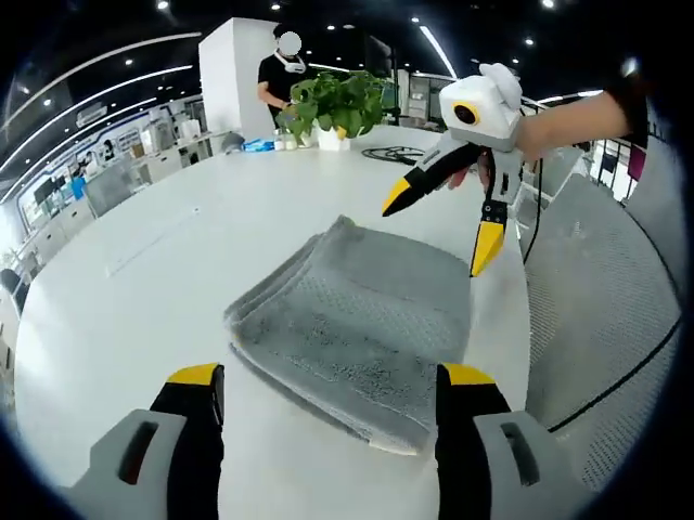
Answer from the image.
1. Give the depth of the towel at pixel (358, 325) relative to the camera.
18.6 cm
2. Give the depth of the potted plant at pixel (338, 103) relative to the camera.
59.0 cm
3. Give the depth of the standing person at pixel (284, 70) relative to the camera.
116.7 cm
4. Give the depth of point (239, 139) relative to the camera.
88.8 cm
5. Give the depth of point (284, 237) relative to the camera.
30.6 cm
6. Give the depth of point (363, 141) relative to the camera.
89.0 cm
